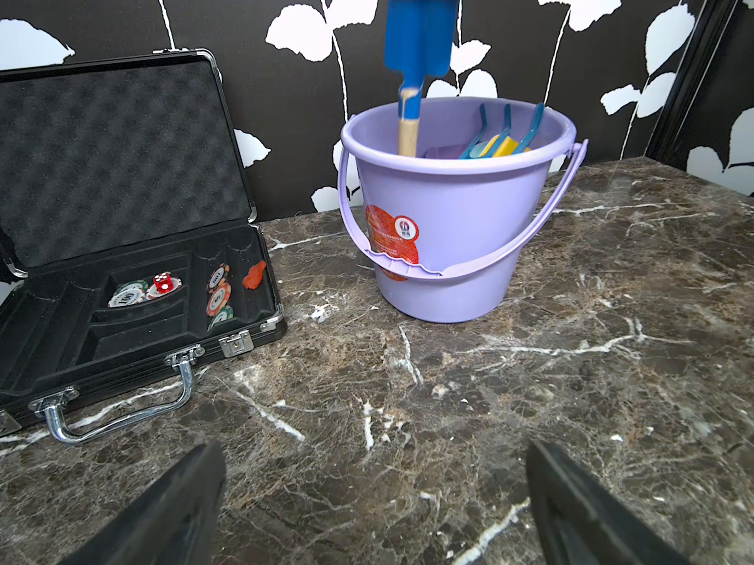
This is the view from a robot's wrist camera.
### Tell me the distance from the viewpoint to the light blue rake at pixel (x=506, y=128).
I'd say 36.3 cm.

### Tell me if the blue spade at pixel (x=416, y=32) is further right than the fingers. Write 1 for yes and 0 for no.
1

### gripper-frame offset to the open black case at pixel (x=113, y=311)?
You'd move 29.4 cm to the left, 12.0 cm down and 25.3 cm forward.

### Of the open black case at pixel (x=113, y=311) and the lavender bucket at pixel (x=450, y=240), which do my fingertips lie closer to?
The lavender bucket, it's closer.

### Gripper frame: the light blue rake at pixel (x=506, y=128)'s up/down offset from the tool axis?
Target offset 5.5 cm up.

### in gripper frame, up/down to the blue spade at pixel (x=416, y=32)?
That's 12.5 cm up, gripper frame.

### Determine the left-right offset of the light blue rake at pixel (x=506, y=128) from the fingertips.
Roughly 14.8 cm to the right.

